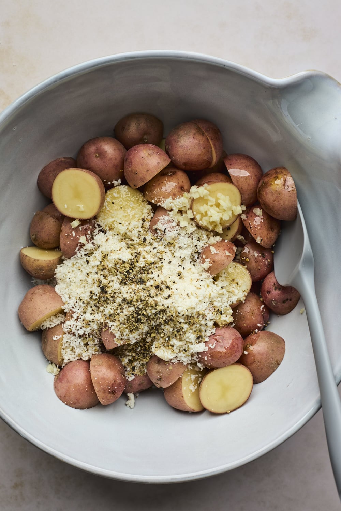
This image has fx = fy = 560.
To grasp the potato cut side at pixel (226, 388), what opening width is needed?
Approx. 33mm
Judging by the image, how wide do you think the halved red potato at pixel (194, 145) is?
Approx. 42mm
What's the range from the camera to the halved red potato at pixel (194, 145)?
Approx. 402mm
